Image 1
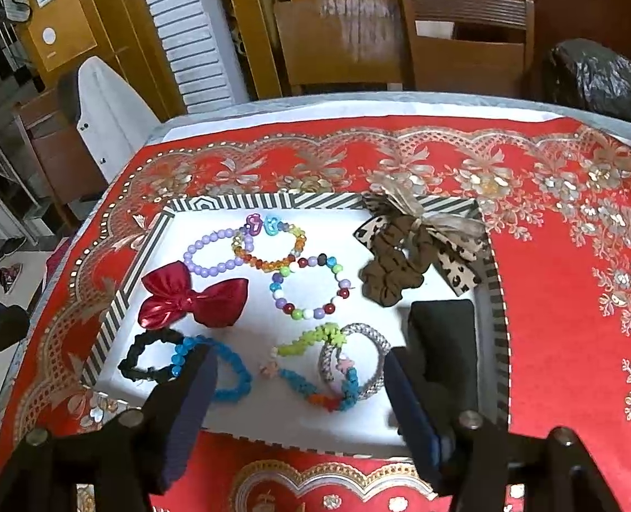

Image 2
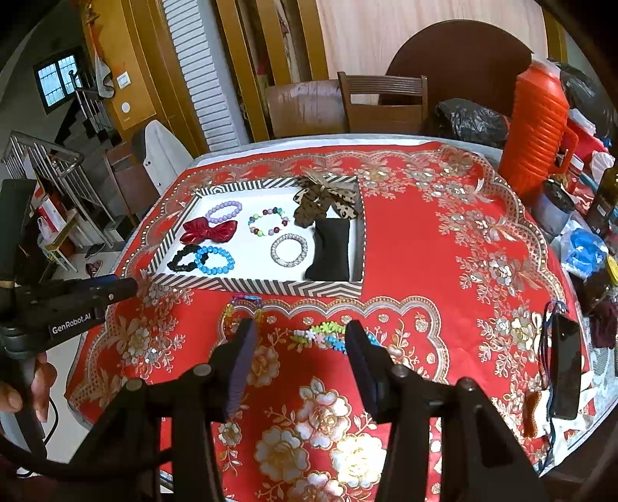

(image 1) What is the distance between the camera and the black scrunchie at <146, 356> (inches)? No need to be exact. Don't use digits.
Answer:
eleven inches
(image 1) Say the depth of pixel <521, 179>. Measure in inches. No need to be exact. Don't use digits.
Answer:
fourteen inches
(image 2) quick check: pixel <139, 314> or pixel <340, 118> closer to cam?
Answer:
pixel <139, 314>
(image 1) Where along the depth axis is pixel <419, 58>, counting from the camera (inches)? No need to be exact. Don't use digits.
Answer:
twenty-nine inches
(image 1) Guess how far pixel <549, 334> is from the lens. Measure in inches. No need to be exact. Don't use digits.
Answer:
nine inches
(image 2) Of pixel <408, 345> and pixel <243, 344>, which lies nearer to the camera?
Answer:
pixel <243, 344>
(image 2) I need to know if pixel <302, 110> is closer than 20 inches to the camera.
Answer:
no
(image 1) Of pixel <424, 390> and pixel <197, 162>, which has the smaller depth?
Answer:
pixel <424, 390>
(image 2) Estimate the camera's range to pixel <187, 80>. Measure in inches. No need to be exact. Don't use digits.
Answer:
thirty-three inches
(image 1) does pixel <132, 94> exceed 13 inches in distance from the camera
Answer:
yes
